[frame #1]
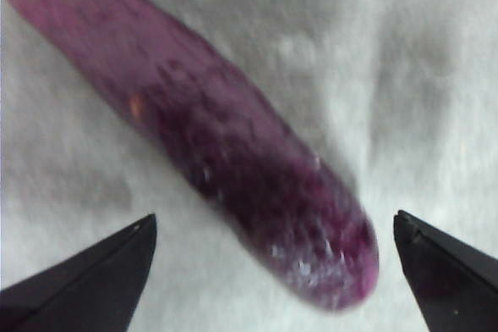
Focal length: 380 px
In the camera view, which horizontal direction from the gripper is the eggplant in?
Left.
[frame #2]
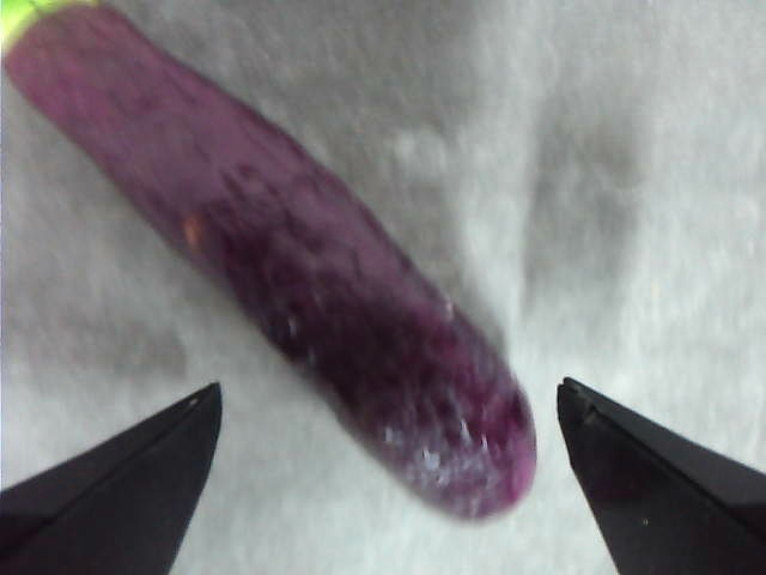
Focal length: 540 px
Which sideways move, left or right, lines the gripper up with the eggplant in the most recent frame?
Left.
